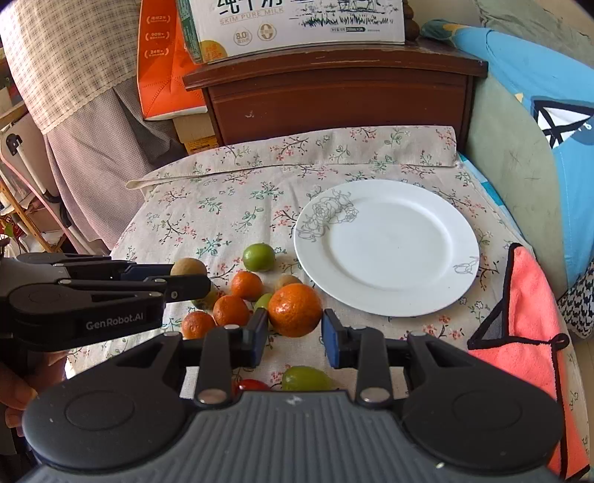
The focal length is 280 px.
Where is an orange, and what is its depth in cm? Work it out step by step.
Position in the image: (296, 305)
Edge pixels: (283, 286), (306, 333)
Size in the image = √((306 − 283)² + (333 − 286)²) = 52 px
Physical size ≈ 2.7 cm
Distance from the camera = focal length × physical size ÷ size in the image = 280 × 2.7 ÷ 52 = 14.5 cm
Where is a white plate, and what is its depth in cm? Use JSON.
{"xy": [386, 247], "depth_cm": 28.0}
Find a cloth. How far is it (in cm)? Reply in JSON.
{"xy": [520, 337], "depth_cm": 16.5}
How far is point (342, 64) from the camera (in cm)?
32.6
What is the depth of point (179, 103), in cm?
47.3
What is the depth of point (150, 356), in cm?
7.5
